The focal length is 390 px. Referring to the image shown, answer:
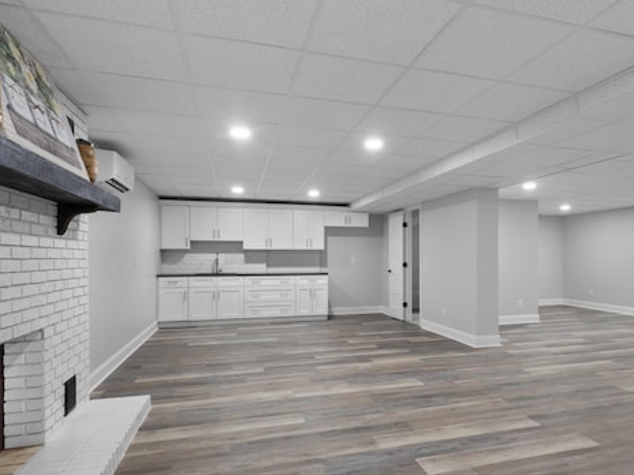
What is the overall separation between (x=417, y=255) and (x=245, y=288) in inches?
133

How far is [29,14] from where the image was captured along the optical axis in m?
1.97

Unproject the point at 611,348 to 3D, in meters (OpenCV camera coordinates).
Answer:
(3.94, 1.49, 4.78)

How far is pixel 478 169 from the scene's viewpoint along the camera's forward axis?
4148mm

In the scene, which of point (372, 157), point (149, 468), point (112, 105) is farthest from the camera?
point (372, 157)

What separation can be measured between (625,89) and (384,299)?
22.0ft

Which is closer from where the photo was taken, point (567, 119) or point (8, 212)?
point (8, 212)

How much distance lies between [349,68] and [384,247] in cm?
650

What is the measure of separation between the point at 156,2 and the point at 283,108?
120 cm

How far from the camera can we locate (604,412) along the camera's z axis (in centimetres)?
281

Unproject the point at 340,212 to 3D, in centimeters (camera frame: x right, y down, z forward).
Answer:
(53, -50, 815)

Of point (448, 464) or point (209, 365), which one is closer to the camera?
point (448, 464)

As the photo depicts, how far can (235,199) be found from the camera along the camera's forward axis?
783 centimetres

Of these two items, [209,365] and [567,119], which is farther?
[209,365]

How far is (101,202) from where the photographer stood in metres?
2.68

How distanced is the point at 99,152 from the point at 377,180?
3288 millimetres

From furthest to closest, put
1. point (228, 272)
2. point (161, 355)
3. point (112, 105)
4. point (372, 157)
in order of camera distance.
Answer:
point (228, 272), point (161, 355), point (372, 157), point (112, 105)

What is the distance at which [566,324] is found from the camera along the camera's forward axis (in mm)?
6598

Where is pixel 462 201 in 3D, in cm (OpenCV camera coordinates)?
(210, -51, 548)

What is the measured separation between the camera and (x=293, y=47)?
2.10 metres

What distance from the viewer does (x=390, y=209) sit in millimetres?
7739

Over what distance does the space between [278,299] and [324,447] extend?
16.7 feet

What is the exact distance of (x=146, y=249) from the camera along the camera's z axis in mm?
6342
